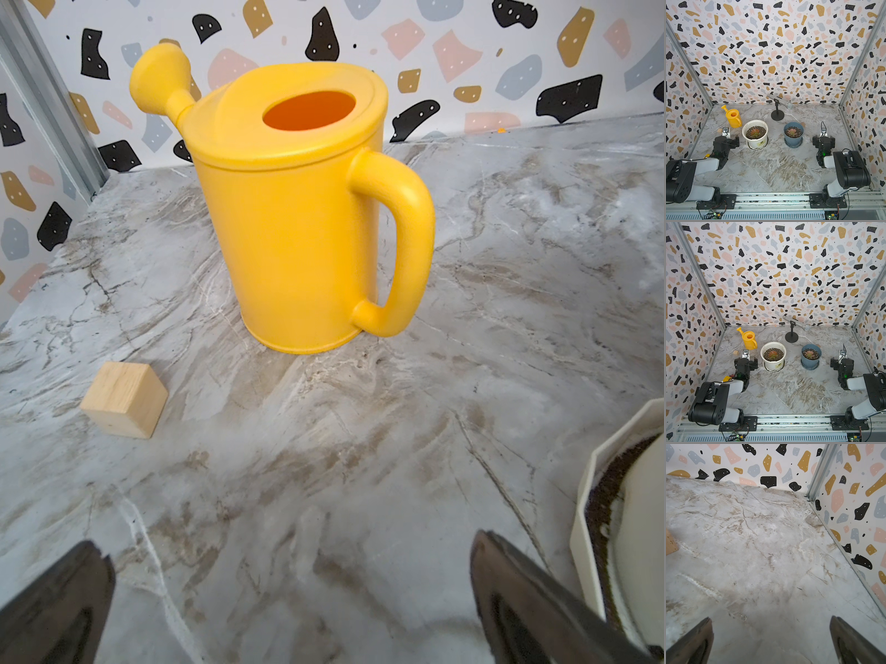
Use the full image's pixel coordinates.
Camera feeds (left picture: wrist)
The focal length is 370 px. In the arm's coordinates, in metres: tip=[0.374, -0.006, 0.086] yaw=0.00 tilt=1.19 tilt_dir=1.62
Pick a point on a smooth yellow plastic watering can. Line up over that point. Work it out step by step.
Smooth yellow plastic watering can: pixel (295, 230)
Where the gripper would land: (316, 609)
Gap right in the picture ≈ 0.004 m
Gap up in the picture ≈ 0.126 m
Picture right, in the arm's axes = (cos(yaw), sin(yaw)) = (cos(0.00), sin(0.00)) = (1.000, 0.000)
Picture up, in the arm's axes = (-sin(yaw), cos(yaw)) = (0.000, 1.000)
Move = gap right * picture right + gap up * picture up = 0.004 * (1.000, 0.000) + 0.126 * (0.000, 1.000) = (0.004, 0.126) m
Goal = tip + move = (0.374, -0.006) + (0.004, 0.126) = (0.378, 0.120) m
Distance to move = sqrt(0.004^2 + 0.126^2) = 0.126 m
Already lined up (within 0.02 m)? 0.126 >= 0.02, so no
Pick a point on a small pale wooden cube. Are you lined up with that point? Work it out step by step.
Small pale wooden cube: pixel (123, 406)
Where the gripper would land: (316, 609)
Gap right in the picture ≈ -0.095 m
Gap up in the picture ≈ 0.083 m
Picture right, in the arm's axes = (cos(yaw), sin(yaw)) = (cos(0.00), sin(0.00)) = (1.000, 0.000)
Picture up, in the arm's axes = (-sin(yaw), cos(yaw)) = (0.000, 1.000)
Move = gap right * picture right + gap up * picture up = -0.095 * (1.000, 0.000) + 0.083 * (0.000, 1.000) = (-0.095, 0.083) m
Goal = tip + move = (0.374, -0.006) + (-0.095, 0.083) = (0.279, 0.077) m
Distance to move = sqrt((-0.095)^2 + 0.083^2) = 0.126 m
Lined up (within 0.02 m)? 0.126 >= 0.02, so no
